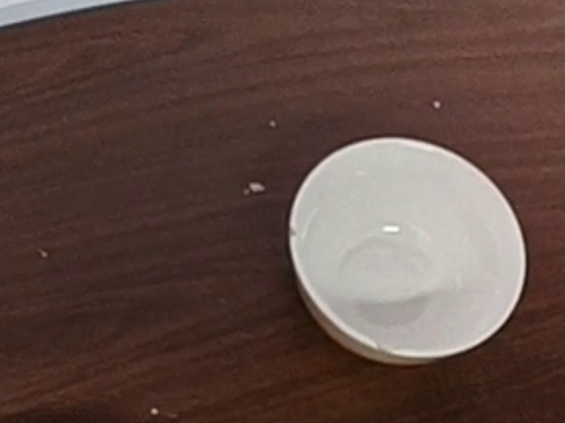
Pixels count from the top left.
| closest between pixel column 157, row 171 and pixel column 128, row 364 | pixel column 128, row 364 |
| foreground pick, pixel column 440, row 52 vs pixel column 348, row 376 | pixel column 348, row 376 |
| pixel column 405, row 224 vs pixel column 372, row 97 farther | pixel column 372, row 97 |
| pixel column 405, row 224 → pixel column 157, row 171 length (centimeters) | 15 |
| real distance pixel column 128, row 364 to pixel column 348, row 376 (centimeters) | 12 |
